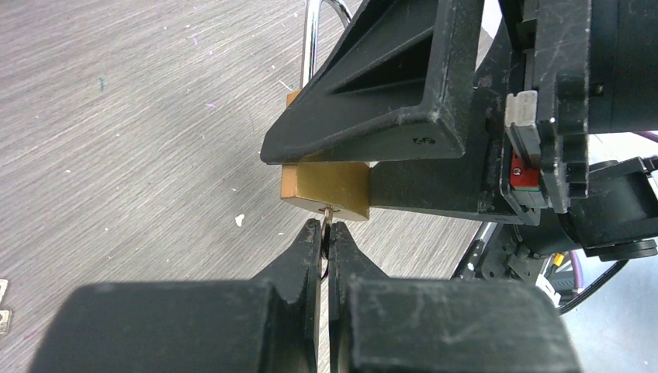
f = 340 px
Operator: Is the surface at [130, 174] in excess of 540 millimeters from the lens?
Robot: no
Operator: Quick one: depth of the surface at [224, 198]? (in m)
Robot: 0.287 meters
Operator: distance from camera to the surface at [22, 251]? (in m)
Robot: 0.222 meters
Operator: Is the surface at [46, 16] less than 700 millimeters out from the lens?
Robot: yes
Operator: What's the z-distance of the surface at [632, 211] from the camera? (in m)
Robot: 0.279 meters
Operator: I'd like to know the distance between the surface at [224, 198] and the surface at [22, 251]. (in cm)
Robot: 13.7 centimeters
